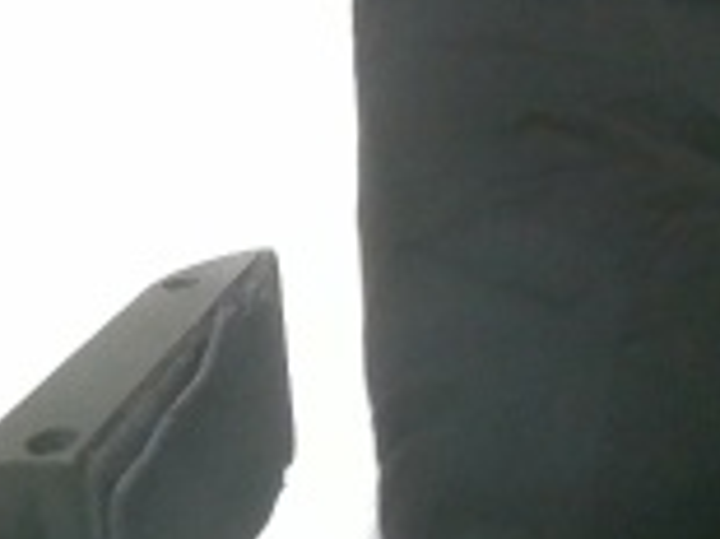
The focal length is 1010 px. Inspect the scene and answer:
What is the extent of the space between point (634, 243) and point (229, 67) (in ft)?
0.253

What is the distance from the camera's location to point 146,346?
83 millimetres

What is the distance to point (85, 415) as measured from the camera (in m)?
0.074

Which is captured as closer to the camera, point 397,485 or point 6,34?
point 397,485

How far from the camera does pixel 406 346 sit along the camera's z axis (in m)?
0.159

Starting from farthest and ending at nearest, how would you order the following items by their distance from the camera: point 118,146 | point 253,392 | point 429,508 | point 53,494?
point 118,146 > point 429,508 > point 253,392 > point 53,494

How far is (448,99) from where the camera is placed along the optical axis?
175 mm

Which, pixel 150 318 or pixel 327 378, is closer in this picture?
pixel 150 318

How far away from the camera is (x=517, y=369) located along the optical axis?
0.506 feet

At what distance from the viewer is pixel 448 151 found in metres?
0.171

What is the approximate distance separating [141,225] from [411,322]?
0.045 meters

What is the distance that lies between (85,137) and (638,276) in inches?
3.65

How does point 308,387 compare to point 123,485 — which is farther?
point 308,387

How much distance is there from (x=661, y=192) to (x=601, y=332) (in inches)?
1.11

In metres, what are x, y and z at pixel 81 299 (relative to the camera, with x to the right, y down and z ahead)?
(-0.040, 0.004, 0.162)

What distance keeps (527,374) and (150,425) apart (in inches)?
3.44

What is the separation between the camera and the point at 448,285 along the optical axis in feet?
0.534

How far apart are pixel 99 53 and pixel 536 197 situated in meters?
0.079

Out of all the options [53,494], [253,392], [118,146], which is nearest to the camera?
[53,494]

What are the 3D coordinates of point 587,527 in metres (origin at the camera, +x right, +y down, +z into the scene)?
(0.032, 0.037, 0.142)

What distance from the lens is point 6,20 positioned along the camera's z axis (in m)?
0.186

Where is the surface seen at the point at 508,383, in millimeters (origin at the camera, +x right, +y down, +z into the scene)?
(23, 17, 153)

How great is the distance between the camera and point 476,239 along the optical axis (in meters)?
0.164
